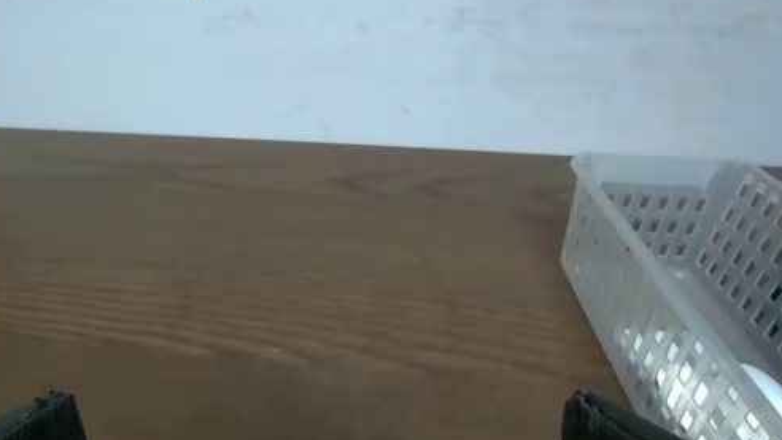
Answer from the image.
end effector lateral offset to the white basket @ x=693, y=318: Right 18cm
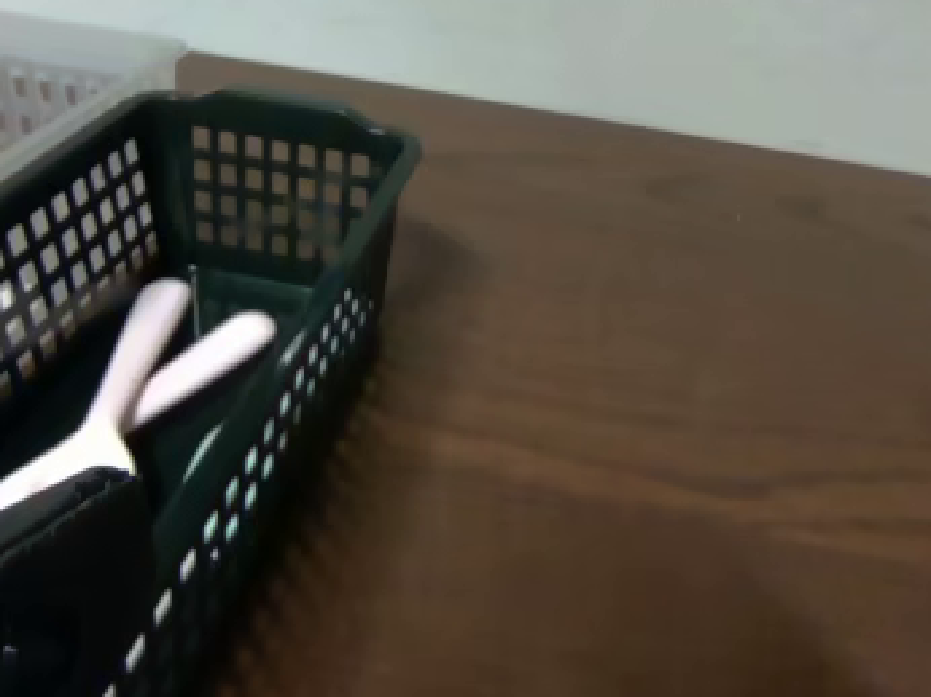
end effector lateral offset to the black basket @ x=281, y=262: Left 13cm
